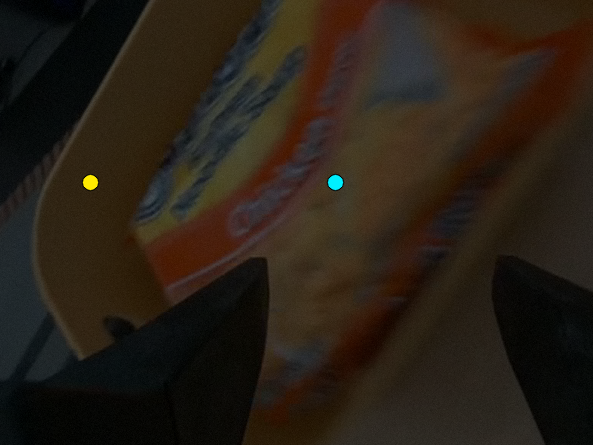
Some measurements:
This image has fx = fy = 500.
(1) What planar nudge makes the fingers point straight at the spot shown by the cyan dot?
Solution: left: 0.4 in / up: 0.6 in
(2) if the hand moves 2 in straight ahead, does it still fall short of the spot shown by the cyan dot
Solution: no
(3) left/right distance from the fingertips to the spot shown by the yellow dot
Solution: left: 4.0 in
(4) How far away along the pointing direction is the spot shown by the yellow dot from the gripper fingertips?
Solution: 3.0 in
